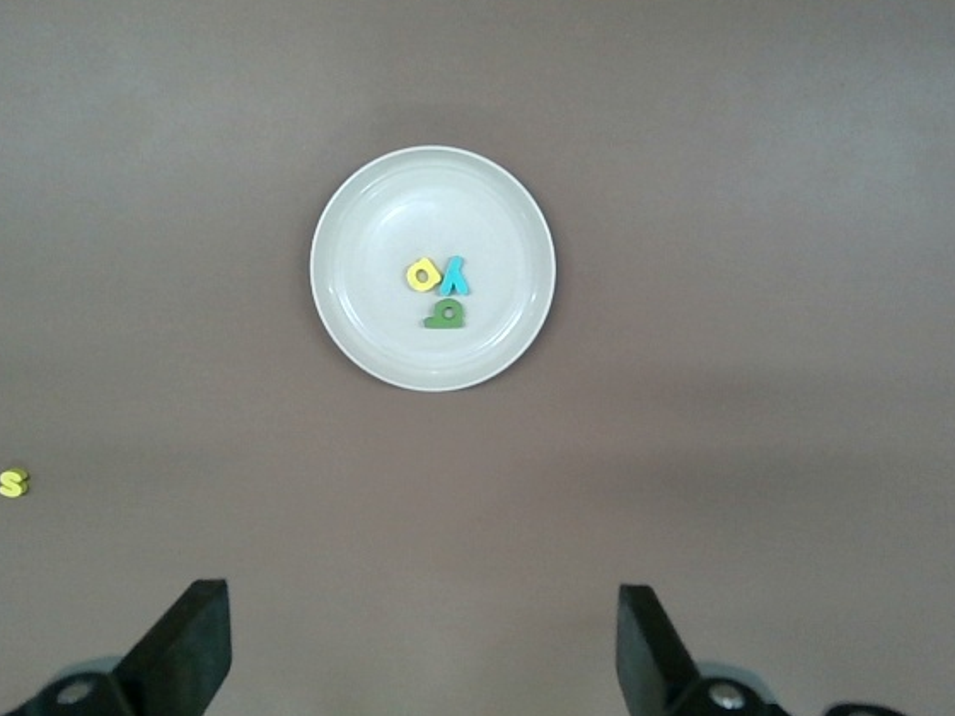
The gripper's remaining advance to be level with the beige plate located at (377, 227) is 16 inches.
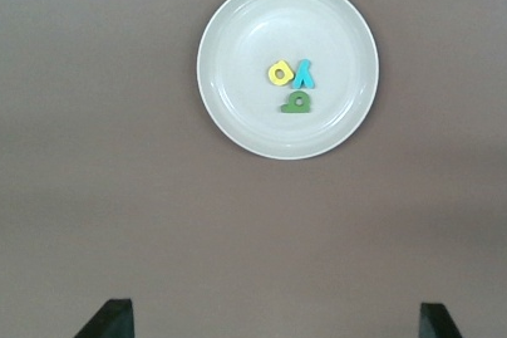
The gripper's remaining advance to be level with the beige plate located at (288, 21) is 15 inches.
